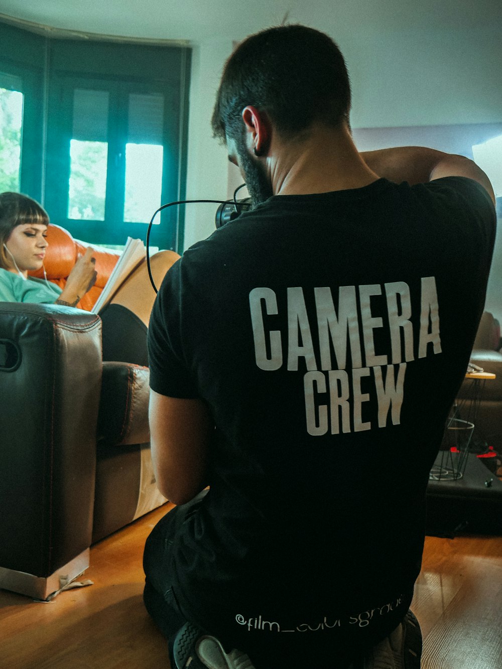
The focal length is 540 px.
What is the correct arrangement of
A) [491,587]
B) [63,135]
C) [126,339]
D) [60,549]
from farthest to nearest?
[63,135], [126,339], [491,587], [60,549]

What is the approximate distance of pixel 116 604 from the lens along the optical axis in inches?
39.1

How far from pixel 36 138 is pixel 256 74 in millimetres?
3511

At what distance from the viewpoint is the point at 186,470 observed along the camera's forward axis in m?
0.63

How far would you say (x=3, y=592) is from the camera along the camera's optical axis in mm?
1001

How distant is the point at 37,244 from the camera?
1872 mm

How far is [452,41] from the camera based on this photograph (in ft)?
10.6

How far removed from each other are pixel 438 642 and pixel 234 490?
603 mm

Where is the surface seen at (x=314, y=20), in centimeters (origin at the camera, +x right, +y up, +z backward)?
(39, 192, -329)

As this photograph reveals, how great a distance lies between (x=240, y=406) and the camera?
0.52 m

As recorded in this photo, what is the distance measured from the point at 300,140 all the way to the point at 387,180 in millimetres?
102

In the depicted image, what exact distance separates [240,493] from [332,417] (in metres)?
0.14

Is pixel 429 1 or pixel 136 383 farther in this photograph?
pixel 429 1

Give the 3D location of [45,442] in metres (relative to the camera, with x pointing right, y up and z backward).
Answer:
(-0.36, -0.19, -0.94)

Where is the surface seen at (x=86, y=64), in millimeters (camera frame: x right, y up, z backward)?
(-1115, 1827, -3645)

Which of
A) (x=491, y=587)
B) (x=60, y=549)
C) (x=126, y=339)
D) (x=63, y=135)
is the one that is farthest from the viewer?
(x=63, y=135)

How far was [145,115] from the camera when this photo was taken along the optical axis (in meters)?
3.68

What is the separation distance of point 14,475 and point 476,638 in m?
0.87

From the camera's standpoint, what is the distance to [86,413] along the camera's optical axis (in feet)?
3.33

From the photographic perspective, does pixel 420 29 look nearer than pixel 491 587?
No

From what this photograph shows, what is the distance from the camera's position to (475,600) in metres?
1.09

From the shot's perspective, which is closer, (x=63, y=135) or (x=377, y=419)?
(x=377, y=419)

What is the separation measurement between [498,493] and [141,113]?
10.7 feet
